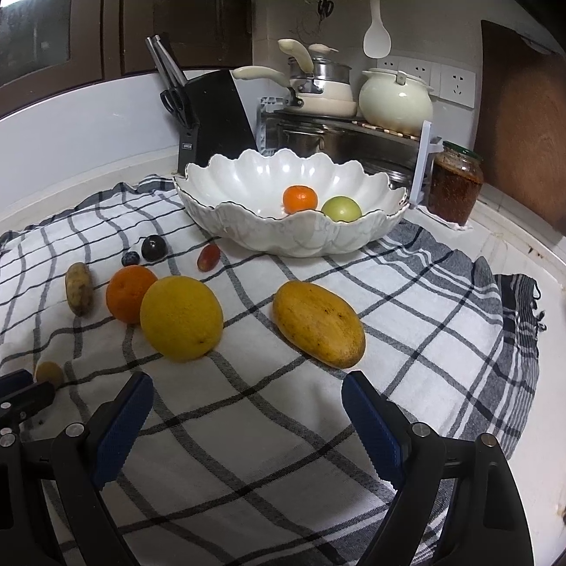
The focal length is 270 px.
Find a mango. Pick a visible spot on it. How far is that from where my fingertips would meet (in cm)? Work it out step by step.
Where the fingertips would meet: pixel (249, 373), depth ≈ 12.9 cm
Mango: pixel (318, 329), depth ≈ 16.8 cm
Ahead = object depth - fingertip depth = 16.8 - 12.9 = 3.9 cm
Right of the fingertips ≈ 4.5 cm
Down from the fingertips ≈ -1.7 cm
Distance = √(ahead² + right² + down²) = √(3.9² + 4.5² + (-1.7)²) = 6.2 cm
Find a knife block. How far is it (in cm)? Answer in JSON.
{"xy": [215, 120], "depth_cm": 43.9}
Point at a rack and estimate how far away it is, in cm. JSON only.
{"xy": [426, 163], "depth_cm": 34.3}
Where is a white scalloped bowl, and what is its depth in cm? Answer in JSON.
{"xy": [287, 235], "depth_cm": 22.3}
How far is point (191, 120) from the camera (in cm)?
43.3
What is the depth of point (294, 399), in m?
0.16
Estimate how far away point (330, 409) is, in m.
0.15
